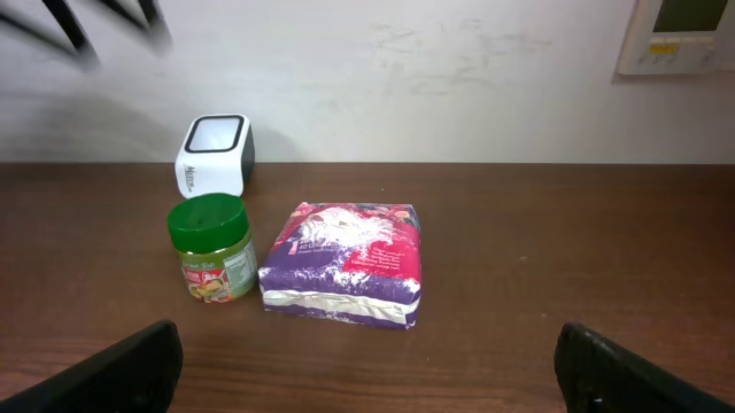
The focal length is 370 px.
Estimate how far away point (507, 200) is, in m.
0.507
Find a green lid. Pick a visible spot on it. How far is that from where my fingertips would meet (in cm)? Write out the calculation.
Where the fingertips would meet: pixel (363, 341), depth ≈ 9.5 cm
Green lid: pixel (208, 219), depth ≈ 31.2 cm
Ahead = object depth − fingertip depth = 31.2 − 9.5 = 21.7 cm
Right of the fingertips ≈ -13.1 cm
Down from the fingertips ≈ -2.3 cm
Distance = √(ahead² + right² + down²) = √(21.7² + (-13.1)² + (-2.3)²) = 25.5 cm
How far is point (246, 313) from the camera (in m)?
0.335
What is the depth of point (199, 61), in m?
0.570
